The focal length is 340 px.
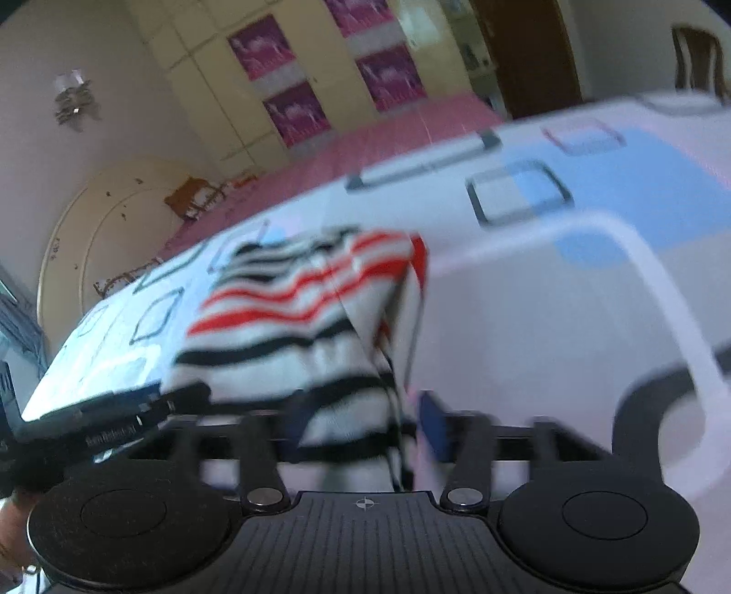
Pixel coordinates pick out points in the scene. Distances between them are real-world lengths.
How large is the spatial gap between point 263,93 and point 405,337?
2.52m

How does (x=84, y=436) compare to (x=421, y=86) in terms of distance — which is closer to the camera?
(x=84, y=436)

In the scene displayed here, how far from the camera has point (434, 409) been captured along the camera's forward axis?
107 mm

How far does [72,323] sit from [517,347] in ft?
5.21

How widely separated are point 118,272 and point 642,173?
1852mm

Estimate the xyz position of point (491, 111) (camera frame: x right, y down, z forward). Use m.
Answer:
(0.537, -0.871, 1.207)

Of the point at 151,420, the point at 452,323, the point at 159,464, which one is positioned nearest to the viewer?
the point at 159,464

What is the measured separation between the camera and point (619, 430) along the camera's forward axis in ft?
0.46

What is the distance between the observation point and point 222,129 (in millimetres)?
2175

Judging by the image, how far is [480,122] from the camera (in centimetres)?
115.0

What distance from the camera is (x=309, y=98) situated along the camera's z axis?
2.06 meters

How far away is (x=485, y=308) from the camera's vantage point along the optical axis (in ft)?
0.79

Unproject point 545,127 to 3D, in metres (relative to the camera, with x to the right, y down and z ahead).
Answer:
(0.279, -0.291, 0.420)

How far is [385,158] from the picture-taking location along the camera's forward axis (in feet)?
4.00

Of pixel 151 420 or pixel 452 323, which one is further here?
pixel 452 323

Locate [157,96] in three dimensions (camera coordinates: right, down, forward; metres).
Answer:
(-1.485, -1.555, 1.719)

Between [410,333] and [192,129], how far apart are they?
8.805 feet

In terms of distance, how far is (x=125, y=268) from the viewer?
1.39 metres

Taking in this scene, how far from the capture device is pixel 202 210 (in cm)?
182.2

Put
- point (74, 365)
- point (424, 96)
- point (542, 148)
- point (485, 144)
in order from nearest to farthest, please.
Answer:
point (542, 148) < point (485, 144) < point (74, 365) < point (424, 96)

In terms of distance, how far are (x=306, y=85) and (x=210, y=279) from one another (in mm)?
2170

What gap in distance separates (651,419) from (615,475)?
0.13m

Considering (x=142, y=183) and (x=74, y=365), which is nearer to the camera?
(x=74, y=365)
